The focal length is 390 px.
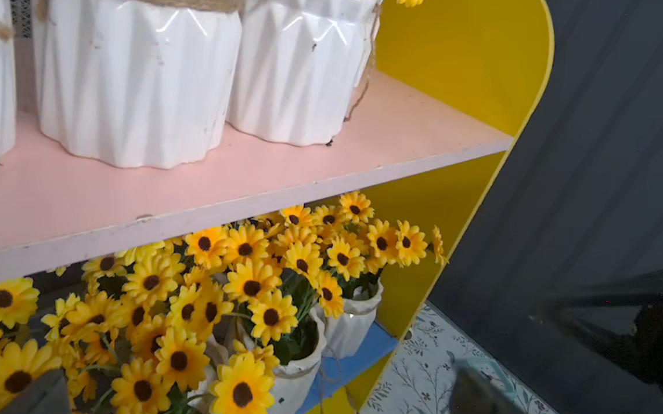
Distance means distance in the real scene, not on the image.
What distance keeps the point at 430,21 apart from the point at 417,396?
1.665ft

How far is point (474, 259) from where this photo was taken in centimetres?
84.1

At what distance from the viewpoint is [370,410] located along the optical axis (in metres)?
0.602

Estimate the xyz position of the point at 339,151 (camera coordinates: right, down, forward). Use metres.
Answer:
(0.003, -0.033, 0.241)

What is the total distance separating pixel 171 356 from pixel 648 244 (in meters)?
0.704

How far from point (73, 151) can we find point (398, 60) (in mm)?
386

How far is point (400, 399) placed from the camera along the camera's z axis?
641mm

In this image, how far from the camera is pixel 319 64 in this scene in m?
0.202

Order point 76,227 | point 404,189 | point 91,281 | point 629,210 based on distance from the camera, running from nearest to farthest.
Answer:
point 76,227
point 91,281
point 404,189
point 629,210

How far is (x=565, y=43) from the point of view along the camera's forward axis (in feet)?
2.221

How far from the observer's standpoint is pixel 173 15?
0.129m

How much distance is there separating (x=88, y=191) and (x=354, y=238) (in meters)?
0.267

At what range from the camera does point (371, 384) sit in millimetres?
562

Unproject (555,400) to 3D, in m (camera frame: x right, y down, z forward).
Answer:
(0.378, 0.312, 0.807)

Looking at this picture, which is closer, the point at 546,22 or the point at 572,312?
the point at 572,312

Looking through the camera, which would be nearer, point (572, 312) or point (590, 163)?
point (572, 312)

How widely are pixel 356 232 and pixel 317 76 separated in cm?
22.1

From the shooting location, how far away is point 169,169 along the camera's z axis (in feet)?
0.531

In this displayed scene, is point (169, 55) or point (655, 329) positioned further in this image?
point (655, 329)

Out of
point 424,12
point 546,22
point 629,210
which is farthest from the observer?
point 629,210

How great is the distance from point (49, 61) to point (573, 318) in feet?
0.977

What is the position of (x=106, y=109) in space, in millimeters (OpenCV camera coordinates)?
(-87, -35, 136)

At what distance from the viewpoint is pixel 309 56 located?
0.648ft
